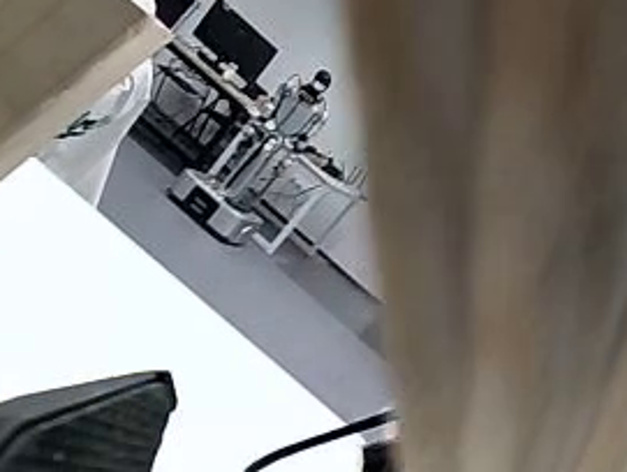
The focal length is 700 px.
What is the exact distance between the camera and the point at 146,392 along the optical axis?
0.301ft

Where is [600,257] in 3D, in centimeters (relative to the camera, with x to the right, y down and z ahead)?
(3.0, 0.2, 7.1)

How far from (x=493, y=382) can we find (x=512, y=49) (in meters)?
0.050

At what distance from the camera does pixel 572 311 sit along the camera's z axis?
0.078 meters

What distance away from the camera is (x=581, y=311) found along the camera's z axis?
7.8 cm

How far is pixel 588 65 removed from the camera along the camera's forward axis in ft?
0.185

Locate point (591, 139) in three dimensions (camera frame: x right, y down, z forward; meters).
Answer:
(0.024, -0.009, 0.061)

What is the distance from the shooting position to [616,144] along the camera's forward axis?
0.202ft

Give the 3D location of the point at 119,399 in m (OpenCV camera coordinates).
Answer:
(-0.023, 0.020, 0.086)

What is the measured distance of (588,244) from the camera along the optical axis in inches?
2.72

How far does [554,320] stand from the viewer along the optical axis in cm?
8.1

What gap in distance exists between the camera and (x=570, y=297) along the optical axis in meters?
0.076

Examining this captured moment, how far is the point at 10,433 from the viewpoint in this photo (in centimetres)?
6.8
